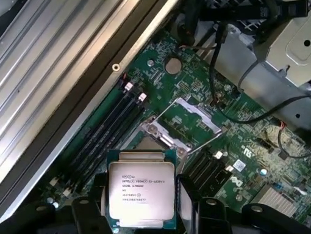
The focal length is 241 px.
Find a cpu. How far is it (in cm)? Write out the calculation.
Location: (141, 189)
Edges: (140, 149), (140, 228)
Apparent size = 228 - 149 = 79 px
True size ≈ 4.5 cm
Depth = focal length * true size / apparent size = 241 * 4.5 / 79 = 13.7 cm
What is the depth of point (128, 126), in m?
0.297
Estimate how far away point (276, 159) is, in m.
0.301
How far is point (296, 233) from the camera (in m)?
0.079
